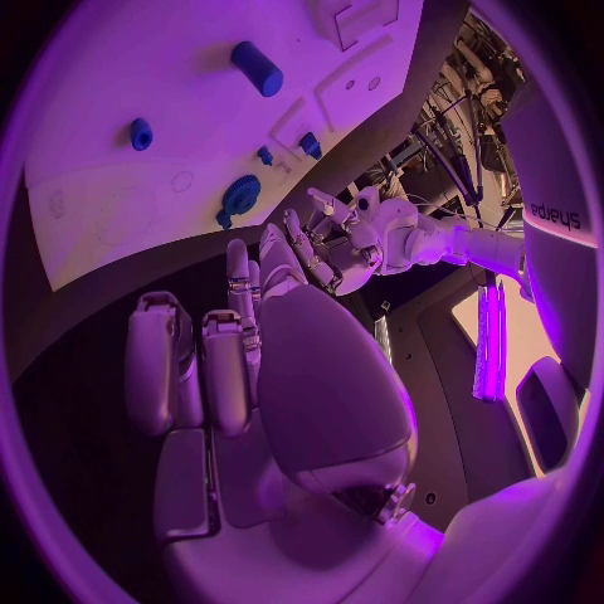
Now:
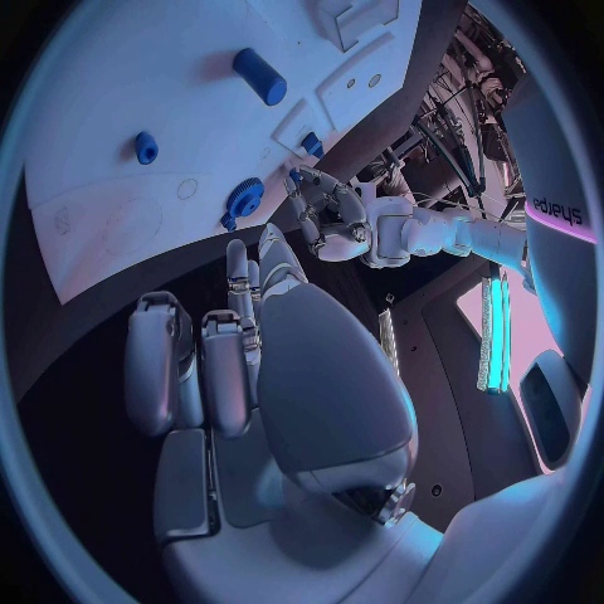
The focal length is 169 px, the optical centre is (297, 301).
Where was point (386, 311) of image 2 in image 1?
[382, 318]
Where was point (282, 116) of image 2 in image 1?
[280, 114]
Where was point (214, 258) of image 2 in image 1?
[211, 256]
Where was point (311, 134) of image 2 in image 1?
[309, 133]
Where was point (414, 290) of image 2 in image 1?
[410, 298]
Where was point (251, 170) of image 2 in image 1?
[247, 167]
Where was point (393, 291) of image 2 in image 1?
[389, 298]
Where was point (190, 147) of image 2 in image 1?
[187, 139]
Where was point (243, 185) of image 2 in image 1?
[239, 182]
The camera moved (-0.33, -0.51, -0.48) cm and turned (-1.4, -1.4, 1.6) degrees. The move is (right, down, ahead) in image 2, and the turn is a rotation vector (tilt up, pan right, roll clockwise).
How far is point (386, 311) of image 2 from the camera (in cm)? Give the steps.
Same point in image 1: (382, 318)
Lens distortion: too large to triangulate
Depth ≈ 268.9 cm
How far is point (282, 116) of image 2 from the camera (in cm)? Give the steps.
Same point in image 1: (280, 114)
Lens distortion: too large to triangulate
Depth ≈ 14.2 cm
